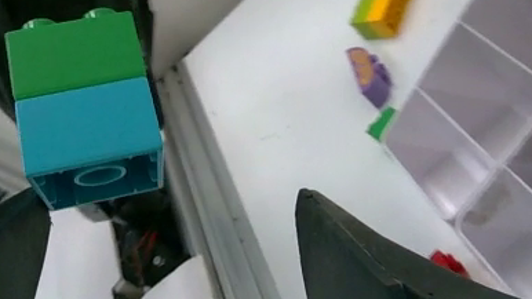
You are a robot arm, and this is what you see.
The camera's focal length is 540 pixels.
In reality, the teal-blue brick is 3.1cm wide.
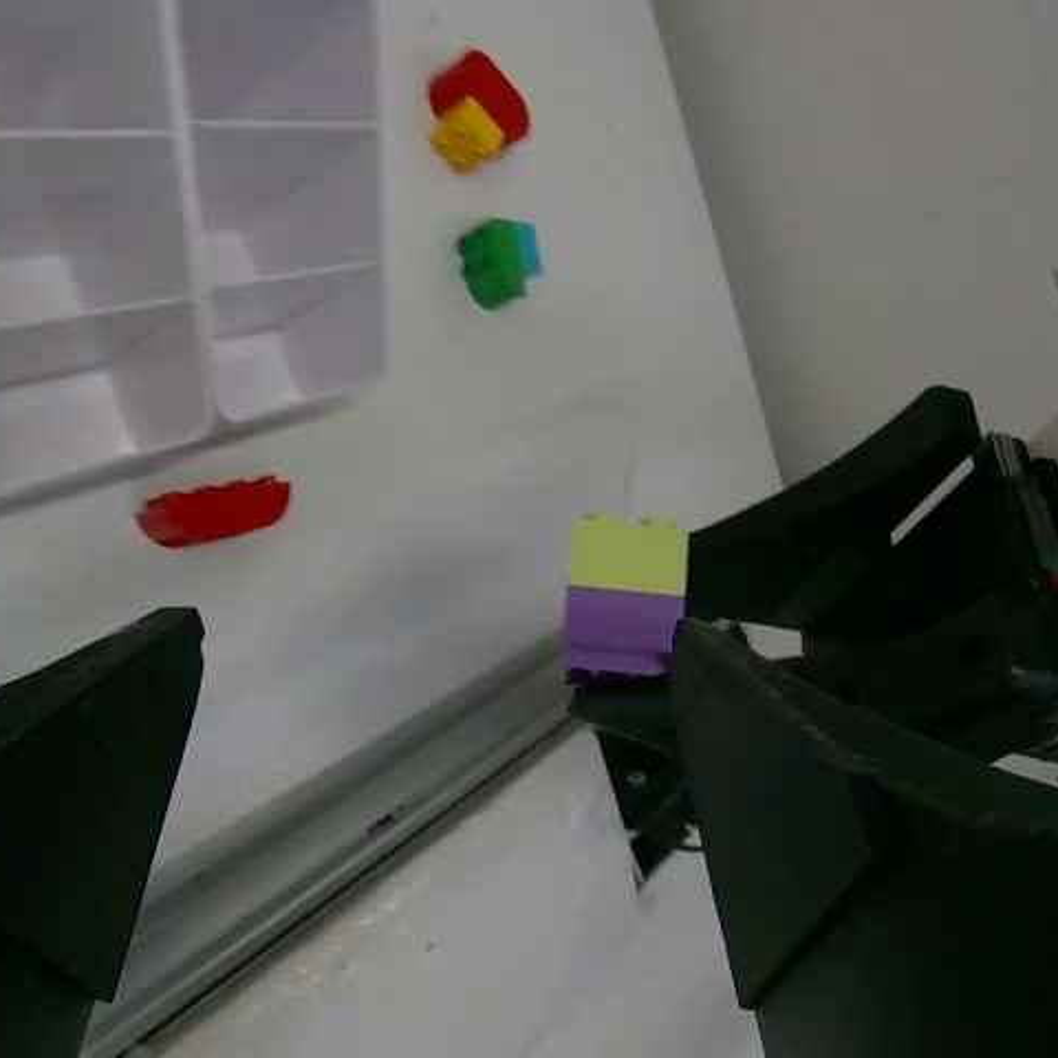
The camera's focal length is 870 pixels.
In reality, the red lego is 2.5cm wide.
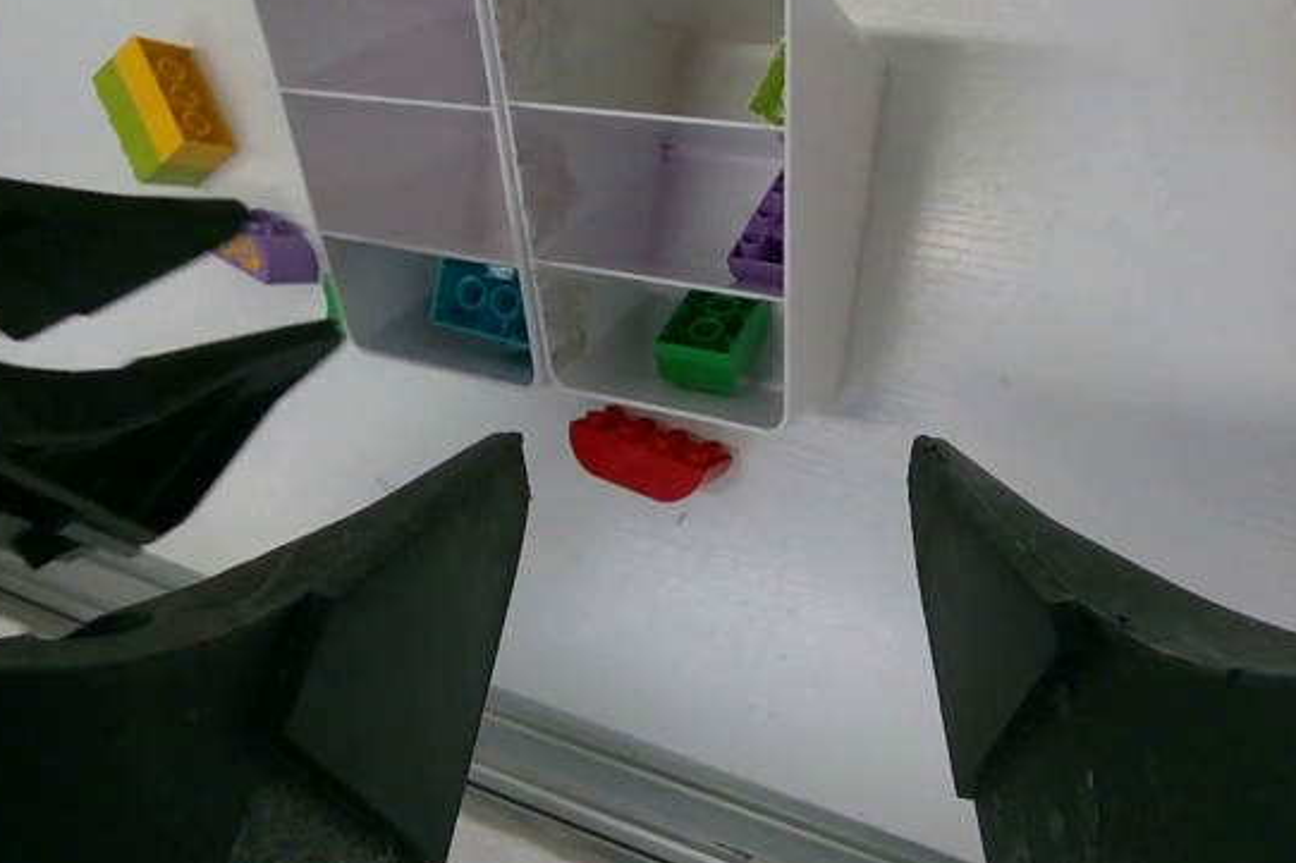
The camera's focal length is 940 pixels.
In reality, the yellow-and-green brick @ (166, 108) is 4.9cm wide.
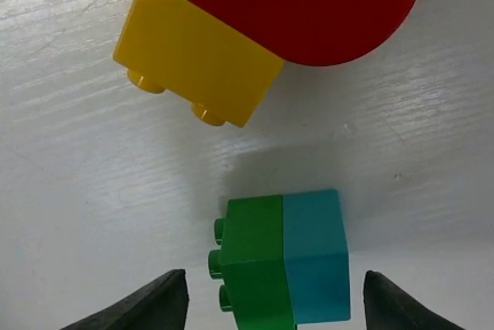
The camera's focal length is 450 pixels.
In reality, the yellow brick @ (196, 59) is 1.8cm wide.
